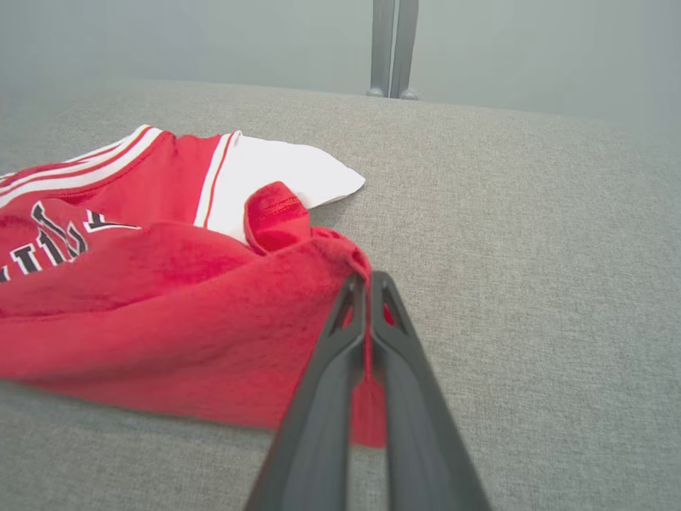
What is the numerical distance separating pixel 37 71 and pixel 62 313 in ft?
3.002

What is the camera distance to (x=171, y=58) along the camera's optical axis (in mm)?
712

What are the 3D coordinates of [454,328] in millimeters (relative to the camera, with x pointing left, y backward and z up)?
(-71, -214, -45)

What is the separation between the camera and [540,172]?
0.308 m

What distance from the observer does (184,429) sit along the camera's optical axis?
0.610 feet

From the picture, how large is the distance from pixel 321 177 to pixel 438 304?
127mm

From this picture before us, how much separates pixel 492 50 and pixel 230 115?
0.503 m

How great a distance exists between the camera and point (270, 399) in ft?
0.543

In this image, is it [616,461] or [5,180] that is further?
[5,180]

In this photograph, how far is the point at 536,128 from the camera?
14.38 inches

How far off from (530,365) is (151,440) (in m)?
0.214

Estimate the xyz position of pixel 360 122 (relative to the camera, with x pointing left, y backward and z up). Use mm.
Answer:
(-21, -363, 139)

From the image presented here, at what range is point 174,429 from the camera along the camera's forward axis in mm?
186

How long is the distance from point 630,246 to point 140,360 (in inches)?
13.18

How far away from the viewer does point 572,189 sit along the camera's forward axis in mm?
294

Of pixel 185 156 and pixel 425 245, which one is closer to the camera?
pixel 425 245

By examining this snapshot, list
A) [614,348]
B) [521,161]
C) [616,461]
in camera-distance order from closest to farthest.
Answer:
1. [616,461]
2. [614,348]
3. [521,161]

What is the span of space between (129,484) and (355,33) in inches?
27.36

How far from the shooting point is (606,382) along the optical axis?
19.3cm

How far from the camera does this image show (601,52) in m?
0.567

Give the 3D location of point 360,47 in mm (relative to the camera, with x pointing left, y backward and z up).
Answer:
(-38, -638, 385)

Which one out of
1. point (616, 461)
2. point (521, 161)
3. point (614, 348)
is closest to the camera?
point (616, 461)

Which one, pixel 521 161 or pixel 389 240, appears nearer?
pixel 389 240
